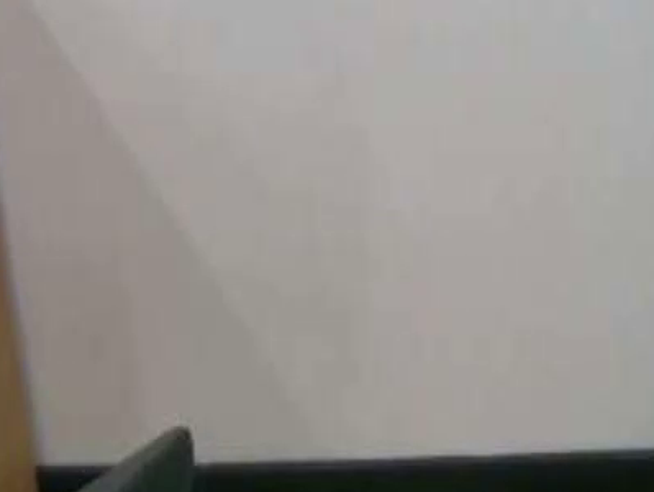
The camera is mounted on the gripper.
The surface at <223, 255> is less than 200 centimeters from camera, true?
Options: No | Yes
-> Yes
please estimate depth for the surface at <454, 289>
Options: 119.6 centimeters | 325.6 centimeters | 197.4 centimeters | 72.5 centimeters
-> 72.5 centimeters
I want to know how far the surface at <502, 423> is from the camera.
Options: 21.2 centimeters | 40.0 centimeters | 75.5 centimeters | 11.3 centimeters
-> 75.5 centimeters
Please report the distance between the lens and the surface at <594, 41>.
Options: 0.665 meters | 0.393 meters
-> 0.665 meters
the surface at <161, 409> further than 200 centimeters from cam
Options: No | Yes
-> No
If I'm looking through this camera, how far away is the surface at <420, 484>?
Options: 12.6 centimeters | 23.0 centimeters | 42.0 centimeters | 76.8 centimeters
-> 76.8 centimeters
